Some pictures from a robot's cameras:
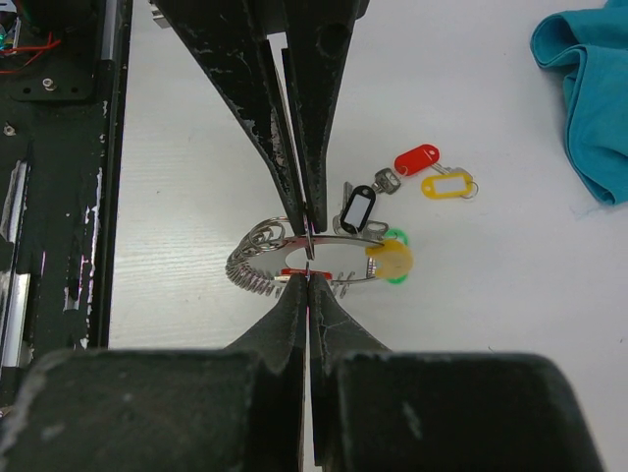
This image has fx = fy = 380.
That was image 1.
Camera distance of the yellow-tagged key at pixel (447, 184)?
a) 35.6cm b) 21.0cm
a
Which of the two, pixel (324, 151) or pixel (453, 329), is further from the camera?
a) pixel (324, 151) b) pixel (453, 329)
b
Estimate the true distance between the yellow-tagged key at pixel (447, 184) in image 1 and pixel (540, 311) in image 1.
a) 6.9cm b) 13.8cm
b
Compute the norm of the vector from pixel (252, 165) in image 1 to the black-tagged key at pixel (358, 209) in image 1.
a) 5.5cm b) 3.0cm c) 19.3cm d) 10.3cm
d
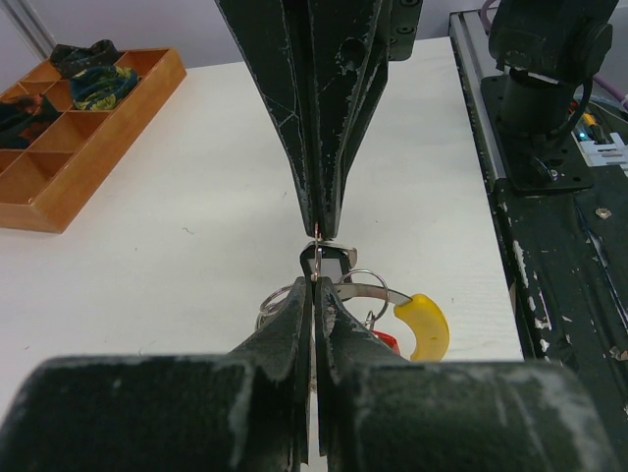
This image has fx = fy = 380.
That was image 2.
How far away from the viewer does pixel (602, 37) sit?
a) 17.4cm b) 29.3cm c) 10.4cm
b
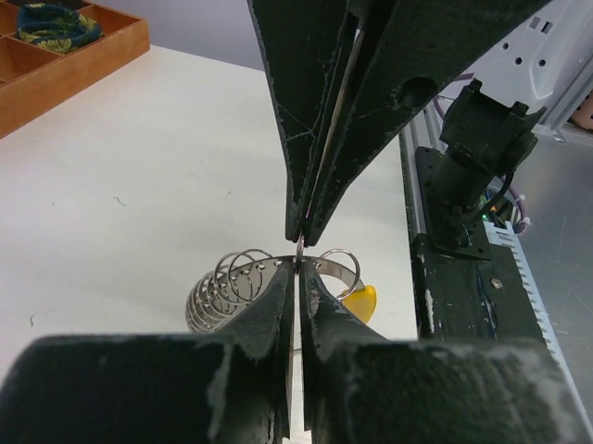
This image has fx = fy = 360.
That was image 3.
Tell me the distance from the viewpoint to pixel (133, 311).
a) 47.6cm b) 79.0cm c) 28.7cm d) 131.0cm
c
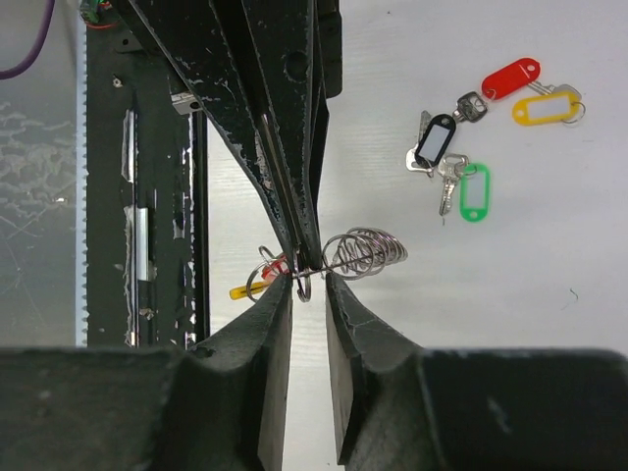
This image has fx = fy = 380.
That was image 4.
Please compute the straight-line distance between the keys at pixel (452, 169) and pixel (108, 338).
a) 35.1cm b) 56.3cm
a
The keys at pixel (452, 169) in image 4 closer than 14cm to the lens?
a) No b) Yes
a
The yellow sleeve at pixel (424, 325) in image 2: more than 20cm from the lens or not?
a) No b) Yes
a
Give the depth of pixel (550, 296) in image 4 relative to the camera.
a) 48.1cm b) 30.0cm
b
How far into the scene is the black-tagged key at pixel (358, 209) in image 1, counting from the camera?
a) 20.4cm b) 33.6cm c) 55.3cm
b
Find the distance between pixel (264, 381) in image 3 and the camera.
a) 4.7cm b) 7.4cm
a
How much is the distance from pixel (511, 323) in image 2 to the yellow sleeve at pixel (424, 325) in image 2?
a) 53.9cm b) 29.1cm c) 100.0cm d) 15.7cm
d
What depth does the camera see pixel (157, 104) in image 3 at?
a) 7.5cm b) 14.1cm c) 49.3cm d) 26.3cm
c
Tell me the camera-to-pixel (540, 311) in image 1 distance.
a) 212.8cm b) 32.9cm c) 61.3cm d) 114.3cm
b
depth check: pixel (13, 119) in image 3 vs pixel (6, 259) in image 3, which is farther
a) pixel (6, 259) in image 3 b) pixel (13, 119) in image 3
b
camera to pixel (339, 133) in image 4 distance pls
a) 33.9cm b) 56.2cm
a
